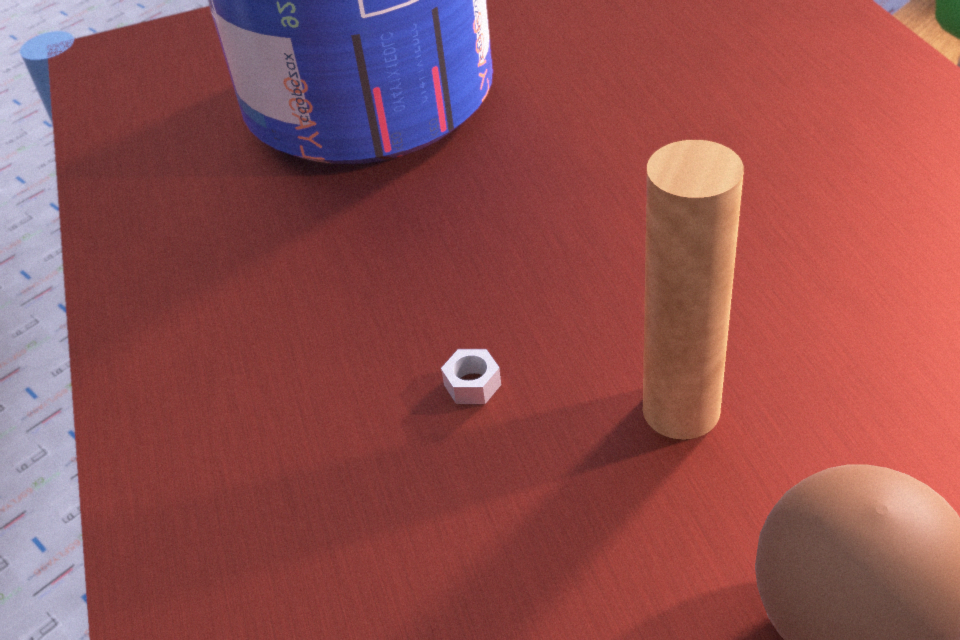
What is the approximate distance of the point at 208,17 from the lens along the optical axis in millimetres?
429

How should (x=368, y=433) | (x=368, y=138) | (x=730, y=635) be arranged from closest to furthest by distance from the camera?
1. (x=730, y=635)
2. (x=368, y=433)
3. (x=368, y=138)

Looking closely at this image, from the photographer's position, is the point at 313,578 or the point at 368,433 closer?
the point at 313,578

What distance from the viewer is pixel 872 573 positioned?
187 millimetres

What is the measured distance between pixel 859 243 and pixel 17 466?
2.143 metres

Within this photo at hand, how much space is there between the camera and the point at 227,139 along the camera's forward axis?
366 mm

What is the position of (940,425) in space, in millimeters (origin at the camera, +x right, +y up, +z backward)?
(109, -25, -253)

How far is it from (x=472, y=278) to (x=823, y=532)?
0.138m

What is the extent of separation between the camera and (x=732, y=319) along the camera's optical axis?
28.4 cm

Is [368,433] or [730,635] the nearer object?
[730,635]

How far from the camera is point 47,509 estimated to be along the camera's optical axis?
2066 millimetres

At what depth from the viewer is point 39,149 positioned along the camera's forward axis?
2.954 meters

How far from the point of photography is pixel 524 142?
0.349m

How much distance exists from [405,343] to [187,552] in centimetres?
7.9

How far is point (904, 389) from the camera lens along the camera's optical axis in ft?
0.858

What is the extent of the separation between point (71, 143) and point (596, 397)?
0.711 ft

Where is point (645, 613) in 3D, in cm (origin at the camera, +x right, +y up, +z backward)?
(3.5, -6.2, -22.6)

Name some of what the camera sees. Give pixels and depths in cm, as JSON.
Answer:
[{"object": "cylinder", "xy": [688, 283], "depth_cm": 22.1}]
